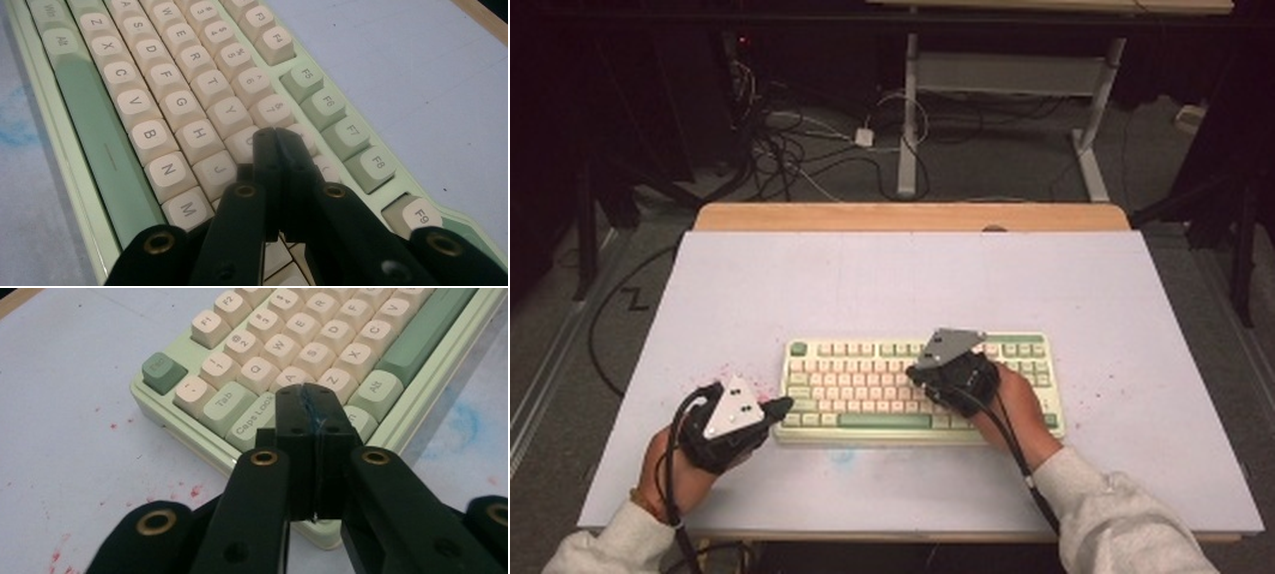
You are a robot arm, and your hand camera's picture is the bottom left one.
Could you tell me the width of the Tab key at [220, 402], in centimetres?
1.6 centimetres
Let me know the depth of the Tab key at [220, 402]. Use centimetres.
15.2 centimetres
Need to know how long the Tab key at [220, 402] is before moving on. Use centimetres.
2.5 centimetres
